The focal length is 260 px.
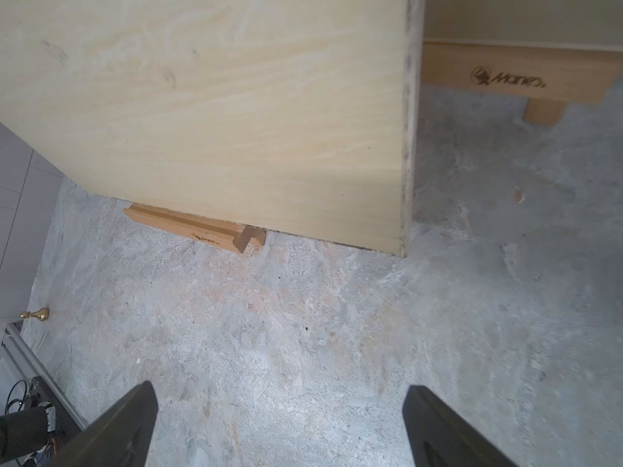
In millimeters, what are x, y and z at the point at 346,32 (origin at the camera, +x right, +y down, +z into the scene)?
(11, -60, 89)

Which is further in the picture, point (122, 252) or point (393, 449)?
point (122, 252)

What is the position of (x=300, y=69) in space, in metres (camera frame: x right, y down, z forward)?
(-0.005, -0.059, 0.104)

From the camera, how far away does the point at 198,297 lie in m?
0.315

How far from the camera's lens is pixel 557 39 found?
6.67 inches

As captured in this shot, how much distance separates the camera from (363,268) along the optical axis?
243 mm

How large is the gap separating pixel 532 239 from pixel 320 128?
0.176 m

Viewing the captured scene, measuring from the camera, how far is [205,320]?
0.304 meters

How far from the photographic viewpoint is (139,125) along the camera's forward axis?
17.1 cm

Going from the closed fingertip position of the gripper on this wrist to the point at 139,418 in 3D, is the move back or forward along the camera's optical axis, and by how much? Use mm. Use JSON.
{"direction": "back", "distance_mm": 19}

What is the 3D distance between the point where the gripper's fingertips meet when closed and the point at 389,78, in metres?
0.111

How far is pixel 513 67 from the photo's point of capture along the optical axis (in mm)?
176

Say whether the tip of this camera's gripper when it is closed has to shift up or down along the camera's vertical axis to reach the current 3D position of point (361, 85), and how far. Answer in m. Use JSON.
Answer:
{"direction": "up", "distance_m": 0.105}

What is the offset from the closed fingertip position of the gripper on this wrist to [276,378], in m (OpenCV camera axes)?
(-0.024, 0.081, 0.162)

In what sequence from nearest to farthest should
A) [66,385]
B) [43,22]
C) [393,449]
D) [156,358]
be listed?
[43,22] < [393,449] < [156,358] < [66,385]

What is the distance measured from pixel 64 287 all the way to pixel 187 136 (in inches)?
21.03

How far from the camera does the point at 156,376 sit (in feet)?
1.046

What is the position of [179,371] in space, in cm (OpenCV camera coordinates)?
(-16.7, 16.3, 30.5)

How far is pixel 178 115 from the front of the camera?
14.9 centimetres

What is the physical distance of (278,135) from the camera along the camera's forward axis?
13.5cm

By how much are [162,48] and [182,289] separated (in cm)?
28.0

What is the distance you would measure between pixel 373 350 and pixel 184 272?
252 millimetres

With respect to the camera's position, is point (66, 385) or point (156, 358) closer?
point (156, 358)

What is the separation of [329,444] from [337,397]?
1.45 inches

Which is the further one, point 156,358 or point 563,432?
point 156,358

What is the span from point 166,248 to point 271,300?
19.2cm

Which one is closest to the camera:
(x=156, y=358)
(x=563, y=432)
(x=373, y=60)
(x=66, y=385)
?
(x=373, y=60)
